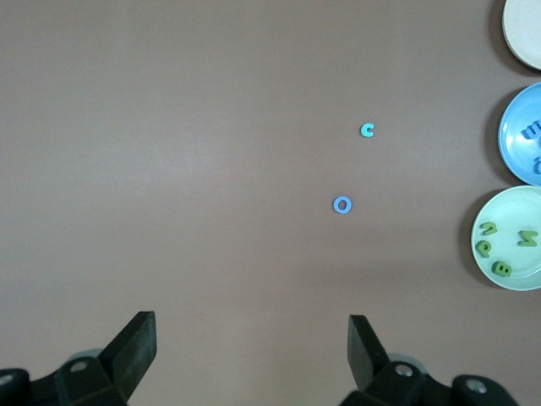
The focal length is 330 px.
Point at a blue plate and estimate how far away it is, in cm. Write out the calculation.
Location: (519, 137)
Opposite edges: (519, 93), (519, 178)
Span in pixels = 178 - 93 = 85 px
Actual span ≈ 15.4 cm
Depth = focal length * actual span / span in pixels = 330 * 15.4 / 85 = 59.8 cm
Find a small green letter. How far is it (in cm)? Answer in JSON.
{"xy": [483, 245], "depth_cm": 62.3}
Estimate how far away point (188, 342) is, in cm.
63.7
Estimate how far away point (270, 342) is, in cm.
63.8
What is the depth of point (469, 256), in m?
0.64
